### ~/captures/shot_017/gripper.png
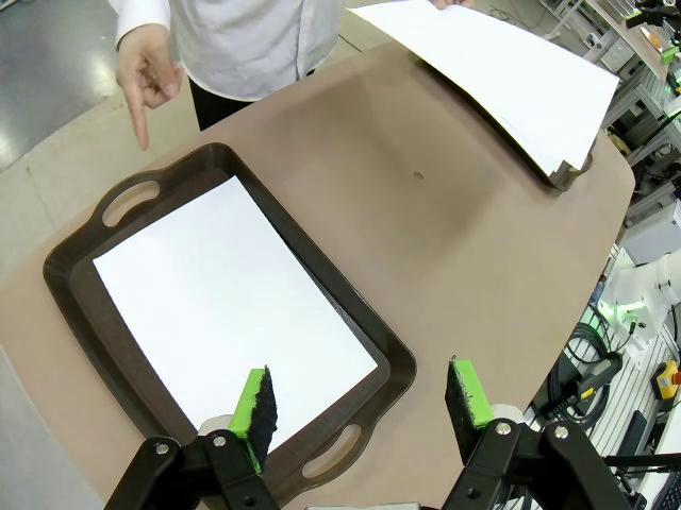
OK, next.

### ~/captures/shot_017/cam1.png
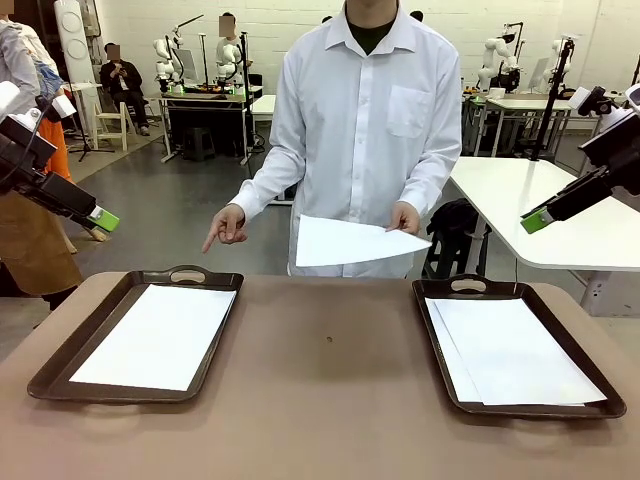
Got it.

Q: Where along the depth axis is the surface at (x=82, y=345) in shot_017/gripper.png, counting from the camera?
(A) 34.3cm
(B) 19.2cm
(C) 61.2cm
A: (A)
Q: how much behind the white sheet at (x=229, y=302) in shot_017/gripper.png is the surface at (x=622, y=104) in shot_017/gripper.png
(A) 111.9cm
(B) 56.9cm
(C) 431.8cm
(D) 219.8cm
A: (A)
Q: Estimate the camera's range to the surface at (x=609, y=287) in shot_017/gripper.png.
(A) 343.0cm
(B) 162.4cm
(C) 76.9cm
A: (C)
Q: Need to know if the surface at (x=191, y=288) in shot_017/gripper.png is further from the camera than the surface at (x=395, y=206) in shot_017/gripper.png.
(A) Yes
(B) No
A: (B)
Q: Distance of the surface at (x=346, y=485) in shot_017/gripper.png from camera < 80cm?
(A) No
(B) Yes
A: (B)
